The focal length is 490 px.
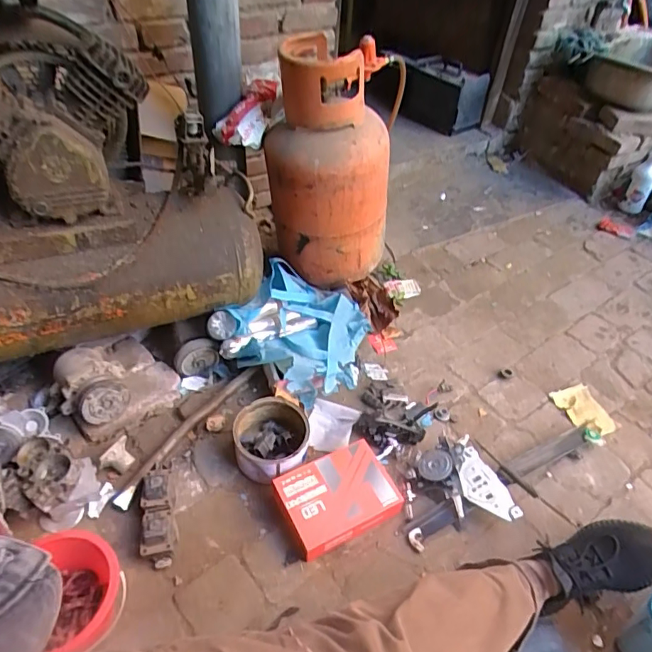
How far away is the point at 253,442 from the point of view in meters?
1.007

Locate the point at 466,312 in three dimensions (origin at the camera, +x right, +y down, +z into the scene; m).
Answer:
(0.408, -0.040, 1.420)

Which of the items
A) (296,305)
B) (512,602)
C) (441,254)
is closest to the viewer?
(512,602)

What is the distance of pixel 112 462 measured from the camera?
964 mm

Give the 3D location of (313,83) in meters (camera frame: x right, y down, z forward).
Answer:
(-0.027, -0.525, 1.062)

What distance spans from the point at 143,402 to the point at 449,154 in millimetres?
1615

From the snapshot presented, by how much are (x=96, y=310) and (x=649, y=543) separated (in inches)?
40.15

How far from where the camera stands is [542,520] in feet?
3.076

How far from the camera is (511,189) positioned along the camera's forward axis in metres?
1.969

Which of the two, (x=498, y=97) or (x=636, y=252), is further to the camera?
(x=498, y=97)

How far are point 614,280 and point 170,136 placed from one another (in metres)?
1.373

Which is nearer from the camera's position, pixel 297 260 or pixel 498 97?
pixel 297 260

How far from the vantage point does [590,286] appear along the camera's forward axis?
153.2cm

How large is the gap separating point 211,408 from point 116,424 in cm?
19.9

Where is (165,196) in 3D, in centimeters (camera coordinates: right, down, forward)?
(-32.9, -26.5, 100.4)

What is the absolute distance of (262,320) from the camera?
1199mm

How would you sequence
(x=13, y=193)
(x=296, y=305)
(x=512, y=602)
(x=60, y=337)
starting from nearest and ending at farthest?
(x=512, y=602) → (x=13, y=193) → (x=60, y=337) → (x=296, y=305)

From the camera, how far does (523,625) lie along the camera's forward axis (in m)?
0.719

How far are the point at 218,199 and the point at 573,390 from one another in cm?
95.4

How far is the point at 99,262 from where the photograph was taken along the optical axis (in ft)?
3.017

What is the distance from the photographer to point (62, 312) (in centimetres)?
92.1

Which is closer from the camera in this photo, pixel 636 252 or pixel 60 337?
pixel 60 337

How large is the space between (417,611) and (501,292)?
1.046 m
